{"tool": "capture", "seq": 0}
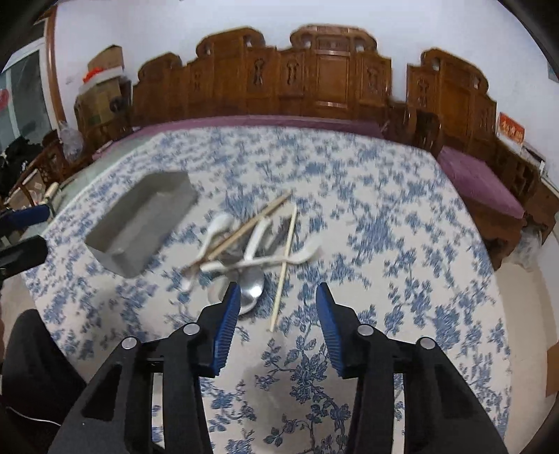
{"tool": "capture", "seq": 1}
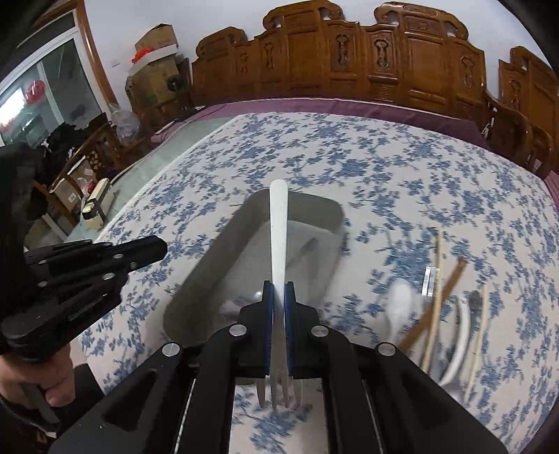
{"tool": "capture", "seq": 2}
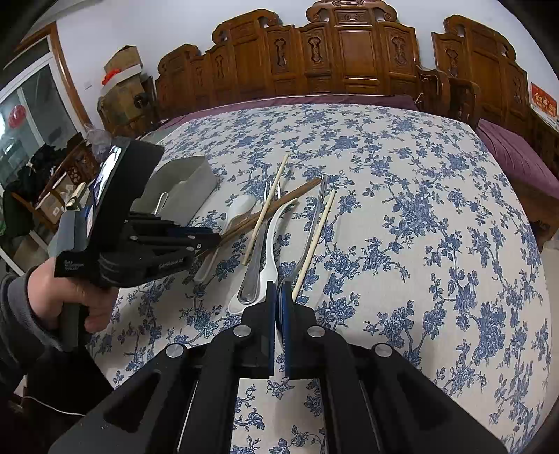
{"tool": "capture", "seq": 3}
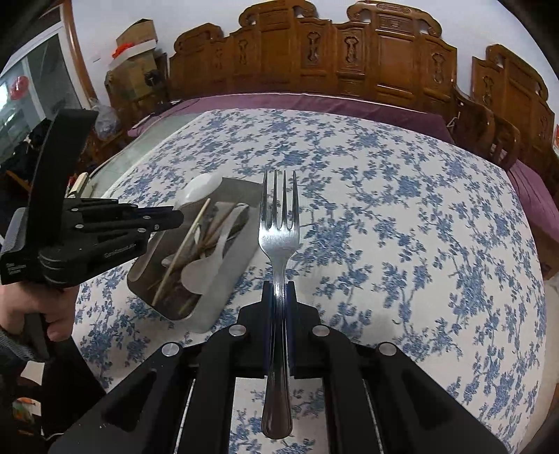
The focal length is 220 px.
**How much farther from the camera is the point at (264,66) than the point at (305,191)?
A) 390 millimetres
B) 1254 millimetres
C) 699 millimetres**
C

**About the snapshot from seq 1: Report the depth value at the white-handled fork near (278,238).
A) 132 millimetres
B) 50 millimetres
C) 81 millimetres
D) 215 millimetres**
A

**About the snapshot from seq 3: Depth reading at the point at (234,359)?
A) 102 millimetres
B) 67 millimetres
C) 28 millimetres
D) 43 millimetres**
B

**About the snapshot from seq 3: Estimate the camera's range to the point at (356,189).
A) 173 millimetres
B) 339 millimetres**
B

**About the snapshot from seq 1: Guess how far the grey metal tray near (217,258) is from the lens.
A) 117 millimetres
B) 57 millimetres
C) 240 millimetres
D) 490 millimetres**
C

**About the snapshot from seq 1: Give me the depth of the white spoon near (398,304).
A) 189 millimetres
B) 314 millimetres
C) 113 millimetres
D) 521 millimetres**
A

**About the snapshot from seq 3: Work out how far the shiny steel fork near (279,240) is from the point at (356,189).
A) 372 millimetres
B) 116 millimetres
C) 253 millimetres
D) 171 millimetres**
C

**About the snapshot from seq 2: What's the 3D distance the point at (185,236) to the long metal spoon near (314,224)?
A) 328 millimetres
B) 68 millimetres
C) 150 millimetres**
C

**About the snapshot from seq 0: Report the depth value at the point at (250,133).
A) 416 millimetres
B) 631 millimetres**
B

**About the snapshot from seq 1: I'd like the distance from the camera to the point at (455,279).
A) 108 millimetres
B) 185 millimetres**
B

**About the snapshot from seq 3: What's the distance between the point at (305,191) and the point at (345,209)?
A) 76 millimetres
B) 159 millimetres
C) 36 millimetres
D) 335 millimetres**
A

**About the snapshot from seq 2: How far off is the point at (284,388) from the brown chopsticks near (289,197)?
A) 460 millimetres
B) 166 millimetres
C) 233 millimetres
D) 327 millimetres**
C

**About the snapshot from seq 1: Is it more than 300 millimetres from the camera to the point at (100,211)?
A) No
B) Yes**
B

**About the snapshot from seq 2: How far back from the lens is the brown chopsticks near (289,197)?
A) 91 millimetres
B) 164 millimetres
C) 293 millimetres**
C

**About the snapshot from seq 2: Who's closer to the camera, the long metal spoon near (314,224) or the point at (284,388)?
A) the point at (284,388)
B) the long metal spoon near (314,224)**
A

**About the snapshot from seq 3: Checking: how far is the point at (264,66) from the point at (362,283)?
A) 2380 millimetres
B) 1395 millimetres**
B

